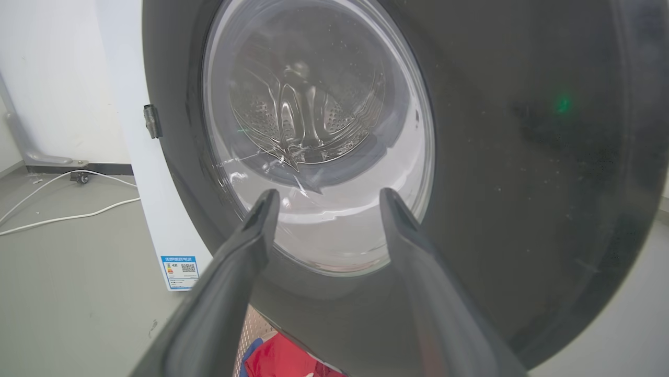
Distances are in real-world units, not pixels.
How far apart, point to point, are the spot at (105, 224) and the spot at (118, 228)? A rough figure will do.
5 centimetres.
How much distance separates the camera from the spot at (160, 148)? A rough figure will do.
41 centimetres.
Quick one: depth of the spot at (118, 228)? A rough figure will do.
78 centimetres.
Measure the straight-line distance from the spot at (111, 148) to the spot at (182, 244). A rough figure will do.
76 centimetres.
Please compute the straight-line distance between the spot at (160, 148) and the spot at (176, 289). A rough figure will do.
36 centimetres.
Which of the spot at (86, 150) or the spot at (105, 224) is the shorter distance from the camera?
The spot at (105, 224).
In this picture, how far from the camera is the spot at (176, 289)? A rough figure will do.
59 centimetres.
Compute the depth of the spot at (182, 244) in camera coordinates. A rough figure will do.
52 centimetres.
